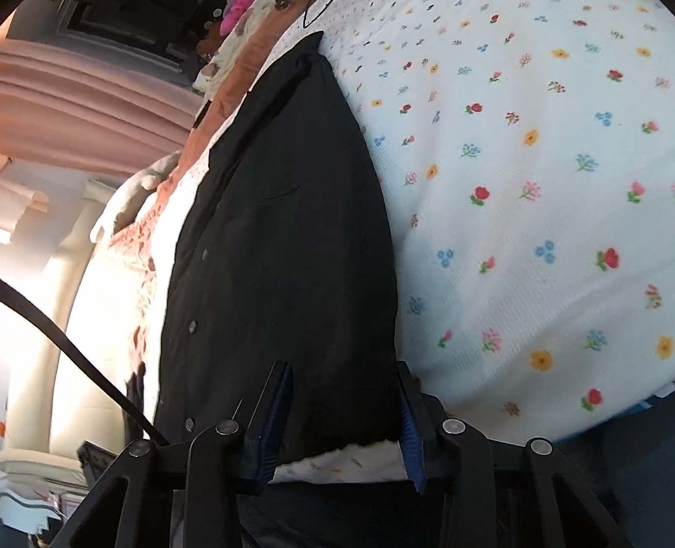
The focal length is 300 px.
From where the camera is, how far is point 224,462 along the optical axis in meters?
0.061

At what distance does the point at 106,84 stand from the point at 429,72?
6.179 ft

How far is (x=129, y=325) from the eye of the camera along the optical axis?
4.013ft

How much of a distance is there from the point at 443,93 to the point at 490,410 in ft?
0.639

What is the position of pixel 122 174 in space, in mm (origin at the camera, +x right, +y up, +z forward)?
(-1384, 677, 1621)

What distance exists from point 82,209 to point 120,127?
595 millimetres

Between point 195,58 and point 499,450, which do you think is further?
point 195,58

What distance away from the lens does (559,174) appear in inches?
4.32

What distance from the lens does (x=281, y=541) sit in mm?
162

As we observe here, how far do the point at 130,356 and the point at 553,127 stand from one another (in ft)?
4.444

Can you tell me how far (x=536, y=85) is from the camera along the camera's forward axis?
0.127 m

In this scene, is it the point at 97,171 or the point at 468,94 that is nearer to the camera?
the point at 468,94

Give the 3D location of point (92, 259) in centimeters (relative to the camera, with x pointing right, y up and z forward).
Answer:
(-139.0, 11.3, 139.6)

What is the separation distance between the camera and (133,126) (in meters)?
1.417

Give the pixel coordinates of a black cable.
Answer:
(47, 324)

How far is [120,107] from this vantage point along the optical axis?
4.237ft

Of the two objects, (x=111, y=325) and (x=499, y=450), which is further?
(x=111, y=325)

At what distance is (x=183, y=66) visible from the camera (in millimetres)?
1613
